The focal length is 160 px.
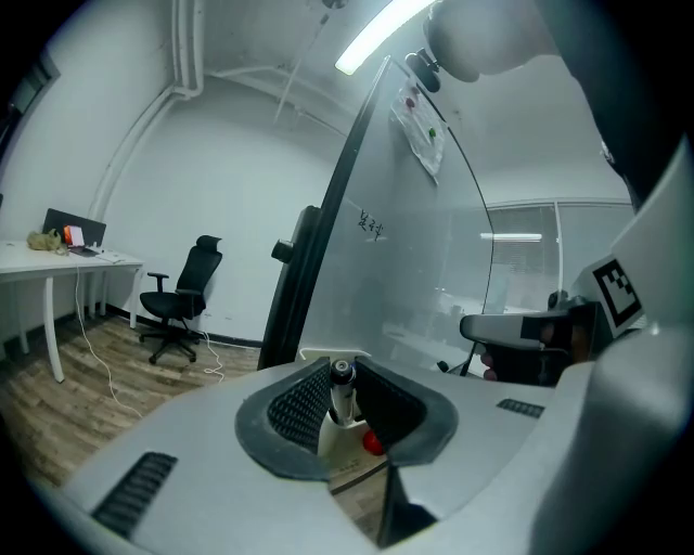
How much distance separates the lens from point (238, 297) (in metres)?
1.690

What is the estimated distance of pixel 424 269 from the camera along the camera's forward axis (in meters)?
0.336

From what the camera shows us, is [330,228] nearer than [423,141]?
Yes

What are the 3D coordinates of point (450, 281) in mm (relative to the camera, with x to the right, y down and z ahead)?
(314, 10, 441)

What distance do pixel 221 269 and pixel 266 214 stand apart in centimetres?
82.1

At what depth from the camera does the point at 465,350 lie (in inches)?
28.86

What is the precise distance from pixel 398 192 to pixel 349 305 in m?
0.211

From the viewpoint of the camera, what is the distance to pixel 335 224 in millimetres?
199

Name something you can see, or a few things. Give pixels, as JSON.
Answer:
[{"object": "white desk", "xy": [65, 260]}, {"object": "whiteboard marker", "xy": [343, 402]}, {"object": "black office chair", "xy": [179, 298]}]

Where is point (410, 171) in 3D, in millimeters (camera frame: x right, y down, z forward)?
(127, -209, 276)

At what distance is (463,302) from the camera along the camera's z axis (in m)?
0.558

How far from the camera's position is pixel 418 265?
31.8 centimetres

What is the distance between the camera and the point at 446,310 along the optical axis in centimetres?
44.8

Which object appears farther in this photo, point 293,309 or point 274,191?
point 274,191

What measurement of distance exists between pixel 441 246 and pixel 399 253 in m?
0.184

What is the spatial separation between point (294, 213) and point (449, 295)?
2.002 m

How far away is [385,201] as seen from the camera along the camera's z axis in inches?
9.63

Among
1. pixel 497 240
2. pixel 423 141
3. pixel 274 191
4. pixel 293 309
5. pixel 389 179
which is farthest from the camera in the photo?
pixel 274 191
